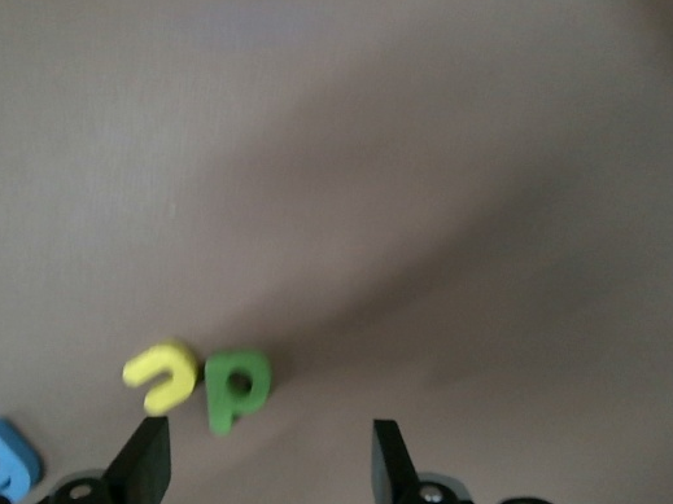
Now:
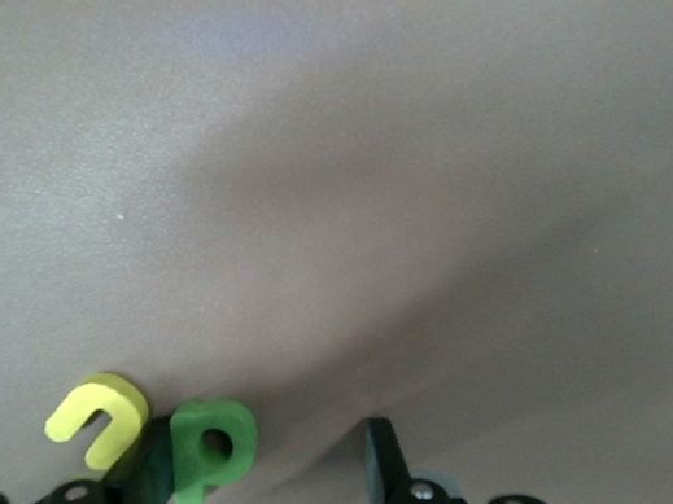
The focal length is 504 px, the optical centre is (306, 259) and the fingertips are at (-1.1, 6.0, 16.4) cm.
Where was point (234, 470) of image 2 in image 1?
[253, 402]
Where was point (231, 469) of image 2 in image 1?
[251, 401]
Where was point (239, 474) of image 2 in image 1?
[258, 404]
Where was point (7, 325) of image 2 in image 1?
[89, 298]
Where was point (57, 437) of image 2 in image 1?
[131, 383]
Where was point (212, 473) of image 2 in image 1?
[236, 405]
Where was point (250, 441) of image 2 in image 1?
[266, 380]
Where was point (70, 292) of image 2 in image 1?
[136, 269]
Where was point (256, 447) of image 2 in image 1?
[270, 384]
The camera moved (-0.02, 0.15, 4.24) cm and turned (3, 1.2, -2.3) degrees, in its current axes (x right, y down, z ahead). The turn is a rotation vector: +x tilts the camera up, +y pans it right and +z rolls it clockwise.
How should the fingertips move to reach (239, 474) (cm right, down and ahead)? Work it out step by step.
In image 1: (258, 404)
Lens distortion: small
With the camera's turn undone = (258, 404) rotated by (-3, -1.2, 2.3) degrees = (240, 431)
Shift in y = 431 - 474 = -43 px
Pixels from centre = 431 - 259 = 172 px
Depth = (focal length * move down - pixels from centre * move ahead) / shift = (504 * 0.15 - 172 * 4.24) / (-43) = (75.6 - 729.28) / (-43) = -653.68 / (-43) = 15.2 cm
Right of the camera = (x - centre x) * depth / focal length = (239 - 306) * 15.2 / 504 = -2.0 cm
Down from the camera = (y - centre y) * depth / focal length = (474 - 259) * 15.2 / 504 = 6.5 cm
Offset = (right, down, depth) - fingertips = (-2.0, 6.5, 15.2) - (-1.1, 6.0, 16.4) = (-0.9, 0.5, -1.2) cm
If I closed now, would that point be between the fingertips? yes
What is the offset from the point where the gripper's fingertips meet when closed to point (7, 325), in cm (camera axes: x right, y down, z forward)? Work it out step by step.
In image 1: (89, 298)
Lens distortion: small
With the camera's turn undone = (89, 298) rotated by (-3, -1.2, 2.3) degrees = (73, 316)
Shift in x = 73 - 7 = 66 px
Pixels from centre = 73 - 306 = -233 px
Depth = (focal length * move right - pixels from centre * move ahead) / shift = (504 * (-0.02) - (-233) * 4.24) / 66 = (-10.08 - (-987.92)) / 66 = 977.84 / 66 = 14.8 cm
Right of the camera = (x - centre x) * depth / focal length = (7 - 306) * 14.8 / 504 = -8.8 cm
Down from the camera = (y - centre y) * depth / focal length = (325 - 259) * 14.8 / 504 = 1.9 cm
Offset = (right, down, depth) - fingertips = (-8.8, 1.9, 14.8) - (-1.1, 6.0, 16.4) = (-7.7, -4.1, -1.6) cm
If I closed now, would that point be between the fingertips? no
